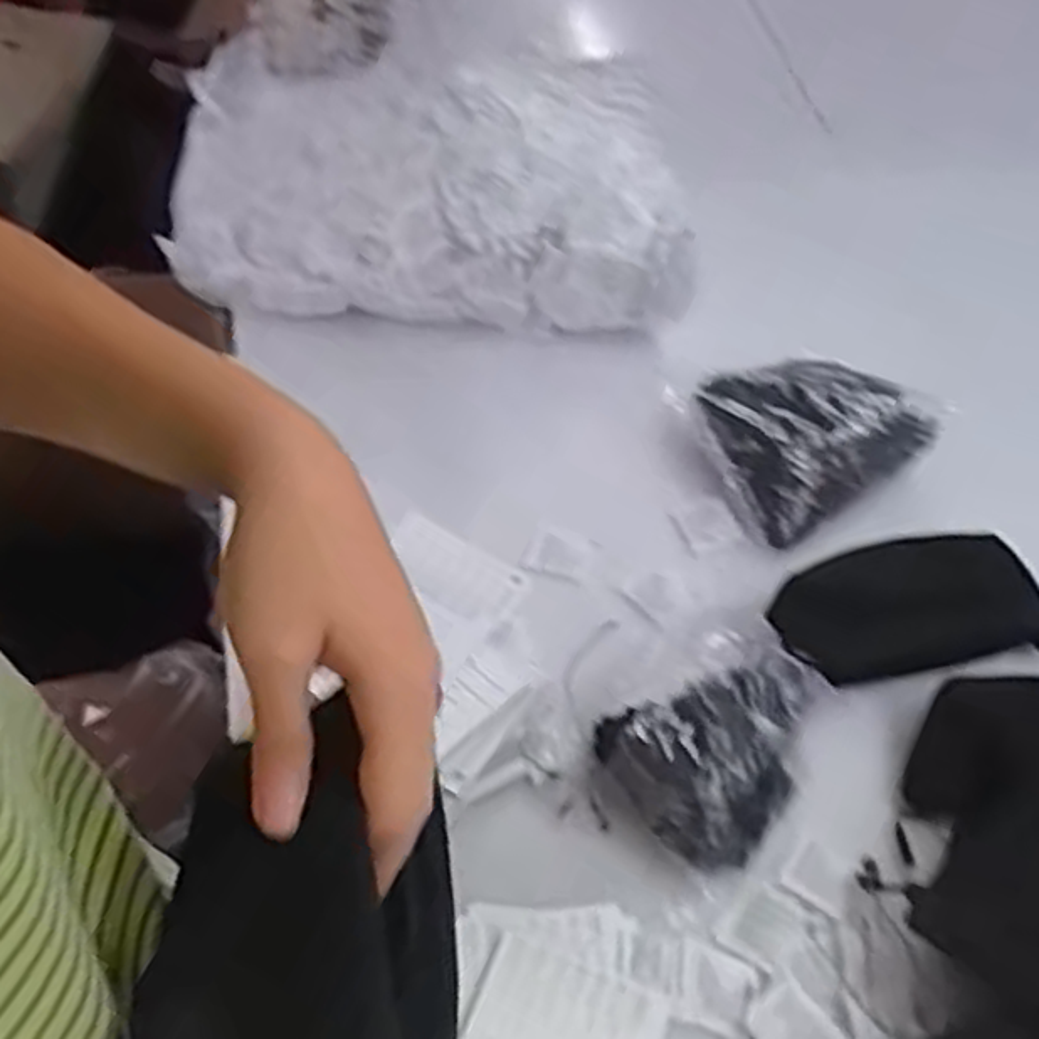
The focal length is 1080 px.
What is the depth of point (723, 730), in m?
0.58
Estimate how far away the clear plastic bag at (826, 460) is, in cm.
78.6
